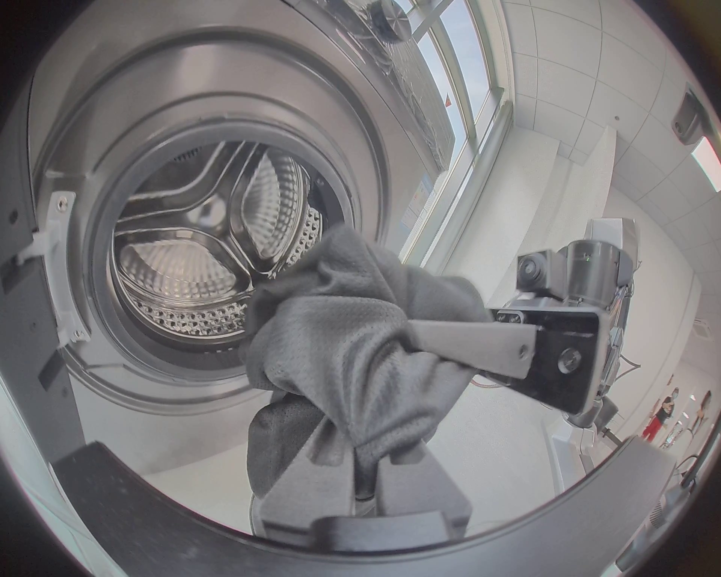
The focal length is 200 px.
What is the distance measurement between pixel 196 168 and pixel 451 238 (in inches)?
84.96

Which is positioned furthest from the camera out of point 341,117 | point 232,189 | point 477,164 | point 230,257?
point 477,164

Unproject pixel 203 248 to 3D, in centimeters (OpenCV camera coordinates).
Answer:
(-36.3, -9.4, 37.4)

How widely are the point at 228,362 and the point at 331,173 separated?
0.30 metres

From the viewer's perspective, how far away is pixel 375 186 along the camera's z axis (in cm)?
25.8

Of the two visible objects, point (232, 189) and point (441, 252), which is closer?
point (232, 189)

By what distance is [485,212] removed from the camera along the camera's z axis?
1.92 meters

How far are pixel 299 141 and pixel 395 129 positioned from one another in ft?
0.45

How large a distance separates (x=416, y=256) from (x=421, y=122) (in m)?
1.87

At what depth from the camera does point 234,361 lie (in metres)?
0.26

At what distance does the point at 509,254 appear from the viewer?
74.18 inches

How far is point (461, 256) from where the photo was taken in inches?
83.33

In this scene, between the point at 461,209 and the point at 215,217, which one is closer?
the point at 215,217

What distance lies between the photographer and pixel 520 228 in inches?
70.11

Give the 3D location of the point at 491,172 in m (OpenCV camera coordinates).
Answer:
(1.532, -1.354, 1.809)

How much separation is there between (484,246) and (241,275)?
2.35 meters

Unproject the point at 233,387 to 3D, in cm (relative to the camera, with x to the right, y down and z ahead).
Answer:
(-19.9, 15.6, 25.4)

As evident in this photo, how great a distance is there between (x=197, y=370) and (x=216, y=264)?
0.31 meters

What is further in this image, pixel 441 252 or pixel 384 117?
pixel 441 252

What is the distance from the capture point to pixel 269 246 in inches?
20.39

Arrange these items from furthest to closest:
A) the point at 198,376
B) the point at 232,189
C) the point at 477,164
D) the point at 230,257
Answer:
the point at 477,164
the point at 230,257
the point at 232,189
the point at 198,376

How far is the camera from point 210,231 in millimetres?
364

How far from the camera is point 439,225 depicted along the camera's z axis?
1891mm
